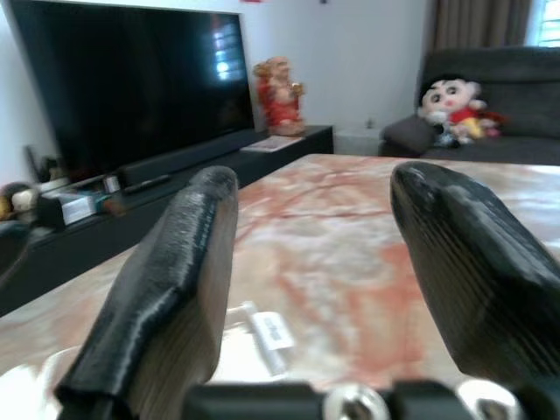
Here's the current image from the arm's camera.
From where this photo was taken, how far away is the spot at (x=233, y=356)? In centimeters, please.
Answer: 32.8 cm or so.
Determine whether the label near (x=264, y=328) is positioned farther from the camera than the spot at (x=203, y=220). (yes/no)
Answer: yes
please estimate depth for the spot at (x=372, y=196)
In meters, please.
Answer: It's roughly 0.645 m from the lens.
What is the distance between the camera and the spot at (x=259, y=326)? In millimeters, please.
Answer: Approximately 349 mm.
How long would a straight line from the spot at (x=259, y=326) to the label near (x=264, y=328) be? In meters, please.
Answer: 0.006 m or so.
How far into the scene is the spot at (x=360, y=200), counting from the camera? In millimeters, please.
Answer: The depth is 634 mm.
